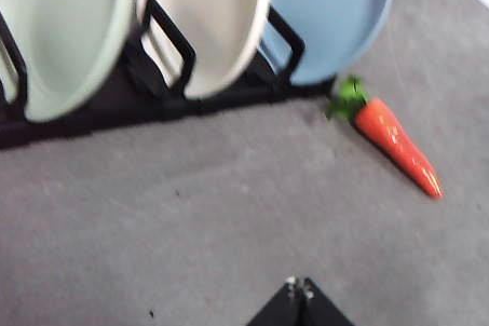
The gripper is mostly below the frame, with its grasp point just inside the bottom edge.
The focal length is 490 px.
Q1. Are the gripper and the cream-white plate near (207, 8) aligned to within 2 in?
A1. no

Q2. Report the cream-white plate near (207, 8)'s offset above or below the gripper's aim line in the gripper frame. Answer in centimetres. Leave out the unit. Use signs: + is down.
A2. -7.5

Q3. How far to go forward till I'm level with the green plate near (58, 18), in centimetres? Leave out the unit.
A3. 35.1

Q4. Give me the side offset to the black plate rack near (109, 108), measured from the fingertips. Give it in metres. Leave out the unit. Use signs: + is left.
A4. +0.177

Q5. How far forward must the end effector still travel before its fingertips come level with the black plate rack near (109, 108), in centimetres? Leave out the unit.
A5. 35.0

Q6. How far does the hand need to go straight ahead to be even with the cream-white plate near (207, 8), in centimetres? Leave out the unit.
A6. 42.0

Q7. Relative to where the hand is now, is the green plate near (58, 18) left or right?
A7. left

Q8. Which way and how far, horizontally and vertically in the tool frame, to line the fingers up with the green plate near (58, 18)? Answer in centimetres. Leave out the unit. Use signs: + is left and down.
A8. +21.1, -6.5

